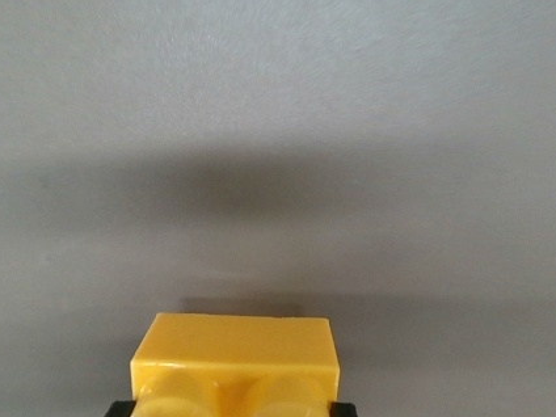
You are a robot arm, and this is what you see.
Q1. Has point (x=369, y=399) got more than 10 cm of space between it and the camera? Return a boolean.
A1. True

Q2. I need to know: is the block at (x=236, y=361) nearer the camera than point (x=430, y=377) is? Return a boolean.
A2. True

